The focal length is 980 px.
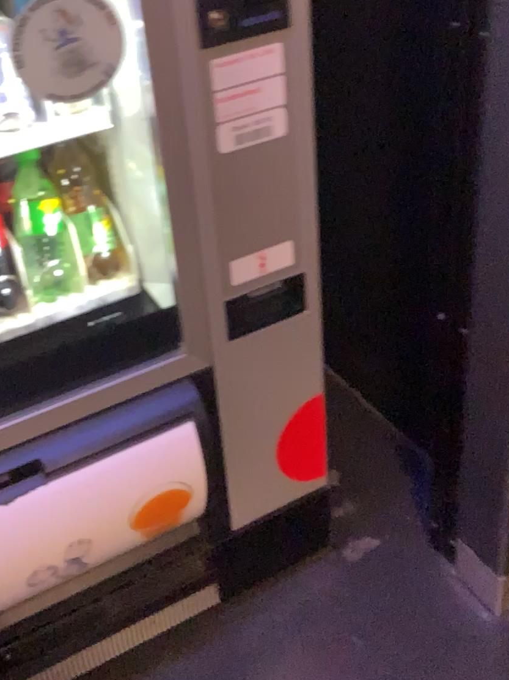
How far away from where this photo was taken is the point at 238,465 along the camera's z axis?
1.50m

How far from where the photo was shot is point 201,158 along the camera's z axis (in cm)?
120

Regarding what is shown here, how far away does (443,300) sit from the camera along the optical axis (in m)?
1.67

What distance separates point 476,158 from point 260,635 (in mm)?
851

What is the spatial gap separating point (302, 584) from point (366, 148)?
76 cm

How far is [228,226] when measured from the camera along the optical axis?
1.28m

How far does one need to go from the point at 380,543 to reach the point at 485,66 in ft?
3.02

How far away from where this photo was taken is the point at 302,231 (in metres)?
1.34

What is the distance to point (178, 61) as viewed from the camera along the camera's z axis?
3.64 feet

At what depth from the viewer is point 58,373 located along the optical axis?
1.28 meters

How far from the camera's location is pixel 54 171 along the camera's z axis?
148 cm

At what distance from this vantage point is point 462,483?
1.62 m

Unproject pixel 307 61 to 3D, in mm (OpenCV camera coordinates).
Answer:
(66, -355, 1228)

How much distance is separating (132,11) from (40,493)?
599mm

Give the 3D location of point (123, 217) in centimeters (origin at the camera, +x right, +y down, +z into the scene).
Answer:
(-19, -18, 144)

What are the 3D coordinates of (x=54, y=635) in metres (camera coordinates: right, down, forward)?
(-0.30, 0.43, 1.52)
